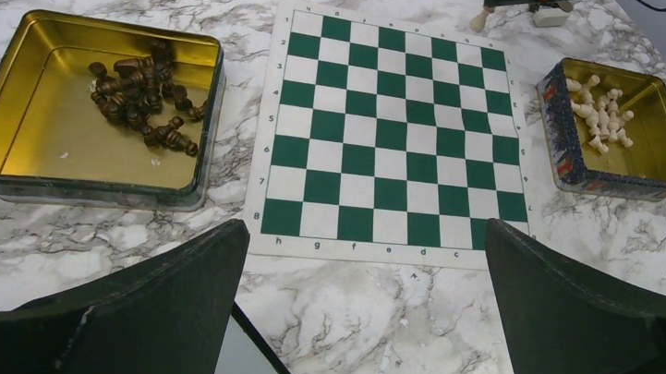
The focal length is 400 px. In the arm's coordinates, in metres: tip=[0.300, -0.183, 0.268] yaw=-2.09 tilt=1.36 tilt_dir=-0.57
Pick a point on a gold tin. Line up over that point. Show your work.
Gold tin: pixel (66, 159)
Where the gripper would land: (306, 321)
Gap right in the picture ~ -0.233 m
Gap up in the picture ~ 0.133 m
Picture right, in the arm's axes = (cos(yaw), sin(yaw)) = (cos(-2.09), sin(-2.09)) = (-0.496, -0.868)
Picture up, in the arm's axes = (-sin(yaw), cos(yaw)) = (0.868, -0.496)
Move = gap right * picture right + gap up * picture up = -0.233 * (-0.496, -0.868) + 0.133 * (0.868, -0.496) = (0.231, 0.136) m
Goal = tip + move = (0.300, -0.183) + (0.231, 0.136) = (0.531, -0.047) m
Distance to move = sqrt(0.231**2 + 0.136**2) = 0.268 m
Lined up before moving (within 0.02 m)? 0.268 >= 0.02, so no
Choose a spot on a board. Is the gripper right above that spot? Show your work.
Board: pixel (387, 167)
Where the gripper would land: (306, 321)
Gap right in the picture ~ 0.075 m
Gap up in the picture ~ 0.165 m
Picture right, in the arm's axes = (cos(yaw), sin(yaw)) = (cos(-2.09), sin(-2.09)) = (-0.496, -0.868)
Picture up, in the arm's axes = (-sin(yaw), cos(yaw)) = (0.868, -0.496)
Move = gap right * picture right + gap up * picture up = 0.075 * (-0.496, -0.868) + 0.165 * (0.868, -0.496) = (0.106, -0.147) m
Goal = tip + move = (0.300, -0.183) + (0.106, -0.147) = (0.406, -0.330) m
Distance to move = sqrt(0.106**2 + (-0.147)**2) = 0.181 m
Lined up (within 0.02 m)? 0.181 >= 0.02, so no
